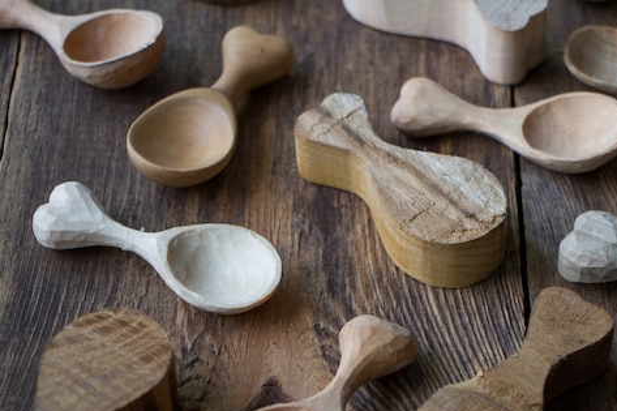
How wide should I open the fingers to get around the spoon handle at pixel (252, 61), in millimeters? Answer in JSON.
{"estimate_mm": 29}
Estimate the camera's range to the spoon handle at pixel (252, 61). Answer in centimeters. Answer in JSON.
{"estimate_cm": 76.6}
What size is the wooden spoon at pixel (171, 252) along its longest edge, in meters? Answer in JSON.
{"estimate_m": 0.102}
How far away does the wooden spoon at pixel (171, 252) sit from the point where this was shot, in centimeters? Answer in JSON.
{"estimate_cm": 70.1}
